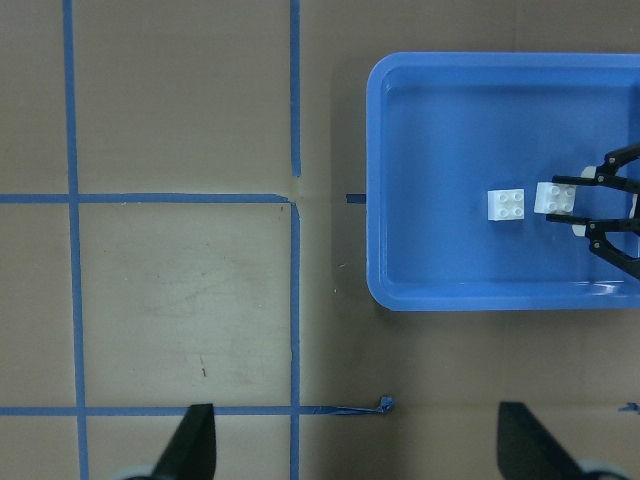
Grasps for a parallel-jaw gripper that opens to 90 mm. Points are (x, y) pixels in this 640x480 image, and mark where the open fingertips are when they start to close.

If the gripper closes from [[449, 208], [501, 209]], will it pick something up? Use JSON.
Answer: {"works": false, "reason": "finger_hits_object"}

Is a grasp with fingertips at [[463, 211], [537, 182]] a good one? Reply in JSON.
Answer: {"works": true}

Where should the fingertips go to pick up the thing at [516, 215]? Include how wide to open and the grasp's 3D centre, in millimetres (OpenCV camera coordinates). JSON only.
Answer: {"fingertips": [[476, 205], [527, 204]], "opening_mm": 56, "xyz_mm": [195, -38, 508]}

